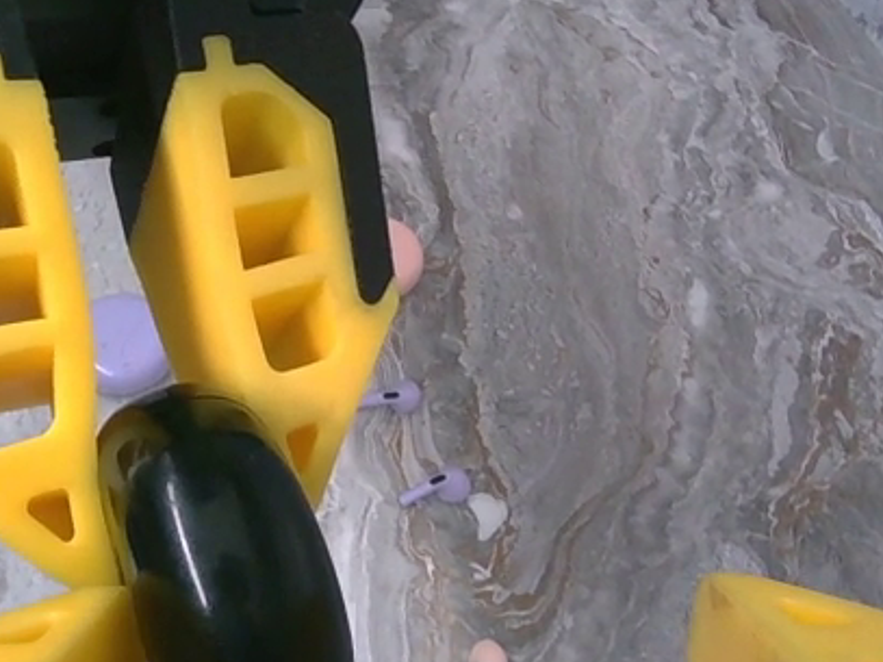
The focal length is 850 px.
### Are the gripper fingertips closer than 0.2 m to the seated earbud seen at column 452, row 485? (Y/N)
N

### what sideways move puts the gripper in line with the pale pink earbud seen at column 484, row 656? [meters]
0.03 m right.

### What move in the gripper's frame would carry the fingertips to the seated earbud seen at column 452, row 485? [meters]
0.02 m right, 0.17 m down, 0.24 m forward.

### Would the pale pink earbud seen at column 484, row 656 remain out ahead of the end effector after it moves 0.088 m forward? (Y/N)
Y

